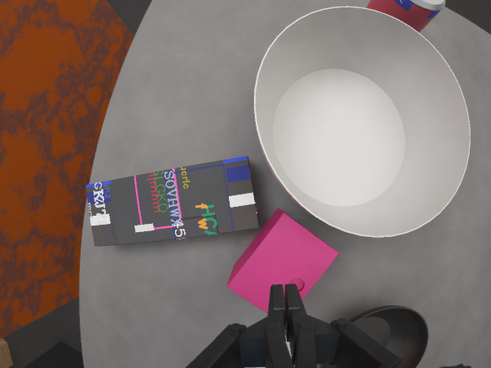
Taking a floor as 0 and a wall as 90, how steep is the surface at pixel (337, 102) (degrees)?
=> approximately 0 degrees
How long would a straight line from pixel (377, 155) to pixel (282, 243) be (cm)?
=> approximately 15 centimetres
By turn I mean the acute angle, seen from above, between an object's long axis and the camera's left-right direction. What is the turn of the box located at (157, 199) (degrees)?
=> approximately 9 degrees
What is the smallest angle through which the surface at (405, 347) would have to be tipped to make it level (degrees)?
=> approximately 50 degrees
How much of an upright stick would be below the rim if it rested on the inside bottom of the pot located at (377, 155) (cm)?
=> approximately 9 centimetres
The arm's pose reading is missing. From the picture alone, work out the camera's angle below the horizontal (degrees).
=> approximately 86 degrees
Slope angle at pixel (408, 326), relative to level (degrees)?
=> approximately 50 degrees
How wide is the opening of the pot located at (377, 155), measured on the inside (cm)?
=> approximately 19 centimetres
